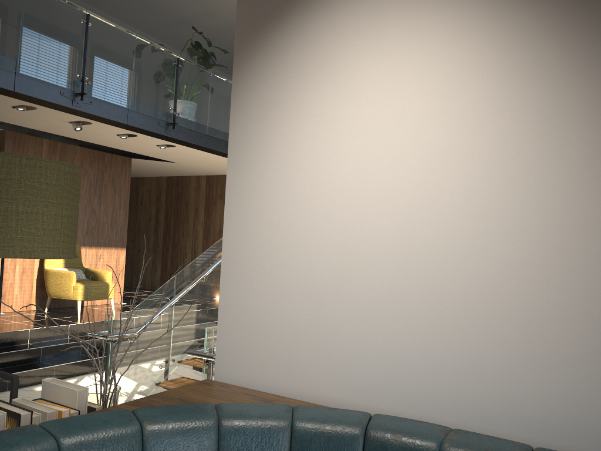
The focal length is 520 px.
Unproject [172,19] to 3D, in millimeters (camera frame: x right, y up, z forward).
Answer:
(-2650, 4418, 10803)

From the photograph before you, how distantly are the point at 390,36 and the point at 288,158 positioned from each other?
0.45 metres

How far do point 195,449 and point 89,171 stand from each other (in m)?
8.60

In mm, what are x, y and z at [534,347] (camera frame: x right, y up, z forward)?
(541, -265, 1201)

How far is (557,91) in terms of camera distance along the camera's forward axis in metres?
1.21

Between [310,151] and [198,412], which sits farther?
[310,151]

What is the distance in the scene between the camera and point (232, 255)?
1.66 metres

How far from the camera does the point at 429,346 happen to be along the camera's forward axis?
132 cm

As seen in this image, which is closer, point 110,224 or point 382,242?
point 382,242

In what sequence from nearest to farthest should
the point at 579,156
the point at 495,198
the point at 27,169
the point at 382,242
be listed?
the point at 579,156
the point at 495,198
the point at 382,242
the point at 27,169

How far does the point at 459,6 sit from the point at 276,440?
3.80 ft

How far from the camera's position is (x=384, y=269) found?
1.40 meters

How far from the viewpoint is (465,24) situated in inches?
52.0

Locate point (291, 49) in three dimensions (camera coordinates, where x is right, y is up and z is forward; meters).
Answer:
(-0.03, 0.56, 1.58)

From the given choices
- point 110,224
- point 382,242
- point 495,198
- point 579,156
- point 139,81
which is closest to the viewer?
point 579,156

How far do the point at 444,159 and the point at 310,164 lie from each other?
39cm

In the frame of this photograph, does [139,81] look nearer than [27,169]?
No

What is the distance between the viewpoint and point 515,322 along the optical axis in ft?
4.02

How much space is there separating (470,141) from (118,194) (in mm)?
8979

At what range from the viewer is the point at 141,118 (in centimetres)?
694

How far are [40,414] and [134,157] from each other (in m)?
11.0

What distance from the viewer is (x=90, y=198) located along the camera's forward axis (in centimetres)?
895

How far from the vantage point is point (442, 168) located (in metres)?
1.33
